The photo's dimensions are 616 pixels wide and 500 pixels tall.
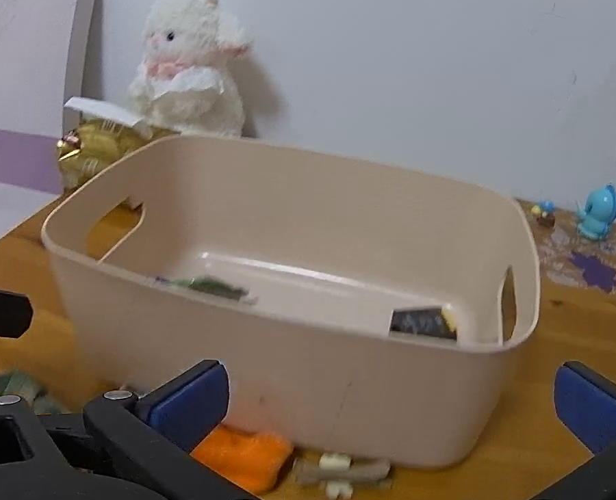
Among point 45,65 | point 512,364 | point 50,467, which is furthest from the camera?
point 45,65

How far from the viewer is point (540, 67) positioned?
56.6 centimetres

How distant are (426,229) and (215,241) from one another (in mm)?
195

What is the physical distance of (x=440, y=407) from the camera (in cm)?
25.0

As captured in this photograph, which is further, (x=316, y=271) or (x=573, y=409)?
(x=316, y=271)

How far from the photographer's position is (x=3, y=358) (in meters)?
0.352

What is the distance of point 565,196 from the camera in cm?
63.6

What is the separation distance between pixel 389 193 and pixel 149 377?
23.4 cm

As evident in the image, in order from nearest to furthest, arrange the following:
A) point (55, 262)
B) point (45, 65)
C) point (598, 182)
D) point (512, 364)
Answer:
1. point (512, 364)
2. point (55, 262)
3. point (598, 182)
4. point (45, 65)

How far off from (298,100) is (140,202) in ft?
1.152

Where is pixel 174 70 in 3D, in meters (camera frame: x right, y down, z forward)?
(-0.172, -0.219, 0.596)

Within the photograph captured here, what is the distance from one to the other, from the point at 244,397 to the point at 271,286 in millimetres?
180

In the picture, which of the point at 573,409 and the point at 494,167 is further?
the point at 494,167

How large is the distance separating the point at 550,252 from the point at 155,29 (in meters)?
0.553

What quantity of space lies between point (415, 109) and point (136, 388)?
1.635 ft

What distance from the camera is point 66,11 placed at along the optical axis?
0.656m

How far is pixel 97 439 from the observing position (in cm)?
8.4

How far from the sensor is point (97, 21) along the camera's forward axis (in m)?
0.721

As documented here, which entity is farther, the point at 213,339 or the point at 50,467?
the point at 213,339

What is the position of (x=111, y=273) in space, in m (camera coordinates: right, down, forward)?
(-0.103, 0.012, 0.254)

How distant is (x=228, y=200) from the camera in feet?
1.485

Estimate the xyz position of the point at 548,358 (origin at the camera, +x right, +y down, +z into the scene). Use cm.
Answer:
(19.8, 9.2, 38.8)

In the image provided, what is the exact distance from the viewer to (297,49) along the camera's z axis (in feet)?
2.151
